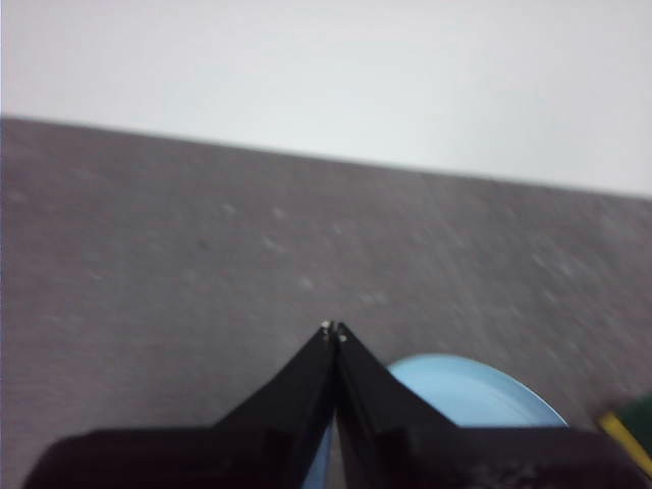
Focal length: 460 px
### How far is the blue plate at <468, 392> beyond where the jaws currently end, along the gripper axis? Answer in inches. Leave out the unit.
9.3

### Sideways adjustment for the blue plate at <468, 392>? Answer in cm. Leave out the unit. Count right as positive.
12.3

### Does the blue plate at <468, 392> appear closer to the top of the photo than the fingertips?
no

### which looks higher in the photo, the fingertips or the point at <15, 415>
the fingertips

